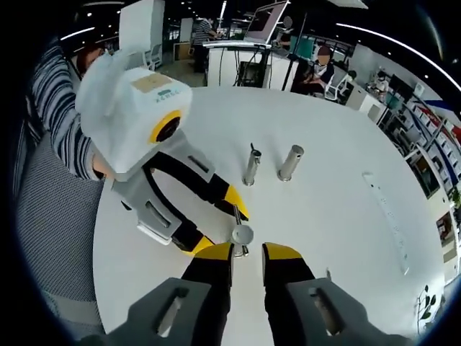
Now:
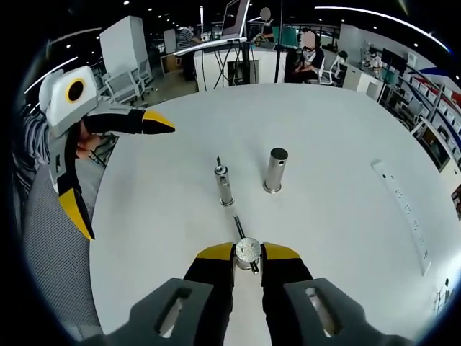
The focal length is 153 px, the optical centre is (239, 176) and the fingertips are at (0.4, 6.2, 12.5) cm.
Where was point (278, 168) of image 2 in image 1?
[295, 160]
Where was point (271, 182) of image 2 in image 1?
[285, 172]
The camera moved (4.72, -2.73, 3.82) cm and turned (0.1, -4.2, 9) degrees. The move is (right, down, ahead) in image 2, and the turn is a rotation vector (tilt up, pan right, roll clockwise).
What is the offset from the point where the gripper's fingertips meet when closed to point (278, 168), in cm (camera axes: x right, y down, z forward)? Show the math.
Same point in image 1: (295, 160)
Lens distortion: small
Without the rotation = (295, 160) rotated by (-0.1, 4.2, -9) degrees = (305, 150)
Disparity in x = 305 - 278 = 27 px
Pixels from centre = 305 - 239 = 66 px
Depth = (focal length * move right - pixels from centre * move ahead) / disparity = (153 * 4.72 - 66 * 3.82) / 27 = (722.16 - 252.12) / 27 = 470.04 / 27 = 17.4 cm
Right of the camera = (x - centre x) * depth / focal length = (278 - 239) * 17.4 / 153 = 4.4 cm
Down from the camera = (y - centre y) * depth / focal length = (168 - 176) * 17.4 / 153 = -0.9 cm
Offset = (right, down, depth) - fingertips = (4.4, -0.9, 17.4) - (0.4, 6.2, 12.5) = (4.0, -7.1, 4.9) cm
Between the fingers? no
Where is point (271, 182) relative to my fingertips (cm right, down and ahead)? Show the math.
Same point in image 1: (285, 172)
Lens distortion: small
Without the rotation = (285, 172) rotated by (-0.1, 4.2, -9) degrees = (296, 164)
Disparity in x = 296 - 271 = 25 px
Pixels from centre = 296 - 239 = 57 px
Depth = (focal length * move right - pixels from centre * move ahead) / disparity = (153 * 4.72 - 57 * 3.82) / 25 = (722.16 - 217.74) / 25 = 504.42 / 25 = 20.2 cm
Right of the camera = (x - centre x) * depth / focal length = (271 - 239) * 20.2 / 153 = 4.2 cm
Down from the camera = (y - centre y) * depth / focal length = (182 - 176) * 20.2 / 153 = 0.8 cm
Offset = (right, down, depth) - fingertips = (4.2, 0.8, 20.2) - (0.4, 6.2, 12.5) = (3.8, -5.4, 7.7) cm
Between the fingers? no
